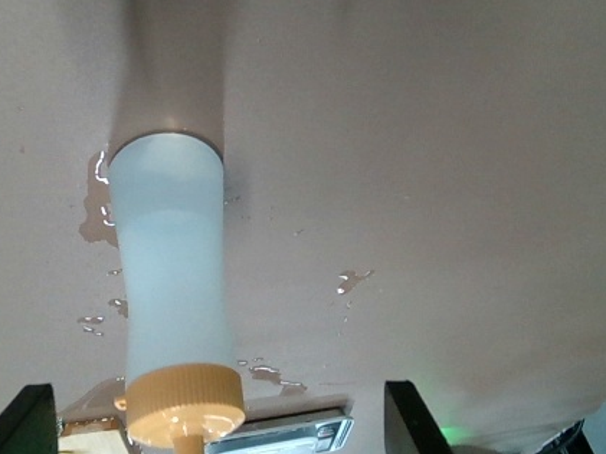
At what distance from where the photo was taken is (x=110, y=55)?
0.268m

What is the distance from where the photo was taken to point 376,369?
708 mm

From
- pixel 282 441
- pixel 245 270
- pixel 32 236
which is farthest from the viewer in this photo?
pixel 282 441

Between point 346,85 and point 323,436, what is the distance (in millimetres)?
605

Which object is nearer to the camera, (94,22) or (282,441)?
(94,22)

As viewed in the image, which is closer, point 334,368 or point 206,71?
point 206,71

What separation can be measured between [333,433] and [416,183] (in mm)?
503

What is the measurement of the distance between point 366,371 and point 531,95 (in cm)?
43.8

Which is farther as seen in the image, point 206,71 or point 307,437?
point 307,437

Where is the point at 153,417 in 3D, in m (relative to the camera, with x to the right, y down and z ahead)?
(-0.064, 0.081, 0.239)

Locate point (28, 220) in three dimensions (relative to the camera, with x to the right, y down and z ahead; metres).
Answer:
(-0.181, -0.004, 0.353)

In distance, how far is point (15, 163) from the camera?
31.1 centimetres

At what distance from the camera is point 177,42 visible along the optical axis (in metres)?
0.271

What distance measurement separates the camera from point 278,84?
30.7 centimetres

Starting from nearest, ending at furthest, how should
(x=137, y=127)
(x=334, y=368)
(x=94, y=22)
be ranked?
(x=94, y=22)
(x=137, y=127)
(x=334, y=368)

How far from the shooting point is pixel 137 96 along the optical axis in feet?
0.961

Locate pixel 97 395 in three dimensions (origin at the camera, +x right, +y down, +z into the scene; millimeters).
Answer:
(-223, 183, 599)

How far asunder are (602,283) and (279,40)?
0.509 metres

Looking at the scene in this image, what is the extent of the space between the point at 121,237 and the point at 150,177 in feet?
0.121

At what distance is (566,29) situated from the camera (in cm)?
32.2

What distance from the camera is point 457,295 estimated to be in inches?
22.80

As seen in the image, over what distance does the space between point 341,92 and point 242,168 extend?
8.2 centimetres

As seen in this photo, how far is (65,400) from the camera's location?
1.949ft
